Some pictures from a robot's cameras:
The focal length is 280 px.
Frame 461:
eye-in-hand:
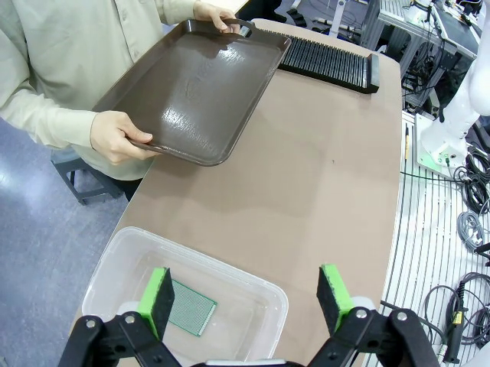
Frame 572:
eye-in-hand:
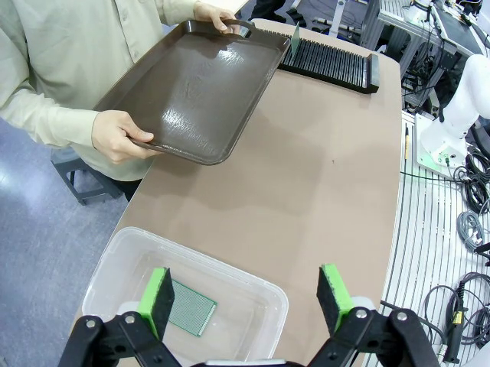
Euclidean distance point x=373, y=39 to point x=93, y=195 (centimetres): 207.7
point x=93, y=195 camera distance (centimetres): 149.5
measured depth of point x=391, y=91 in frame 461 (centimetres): 79.2
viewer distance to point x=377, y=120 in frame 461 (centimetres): 72.7
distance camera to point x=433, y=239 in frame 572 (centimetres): 70.9
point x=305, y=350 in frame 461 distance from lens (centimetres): 46.1
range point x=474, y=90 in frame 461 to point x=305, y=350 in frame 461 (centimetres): 82.7
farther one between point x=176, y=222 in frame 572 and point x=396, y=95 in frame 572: point x=396, y=95 in frame 572
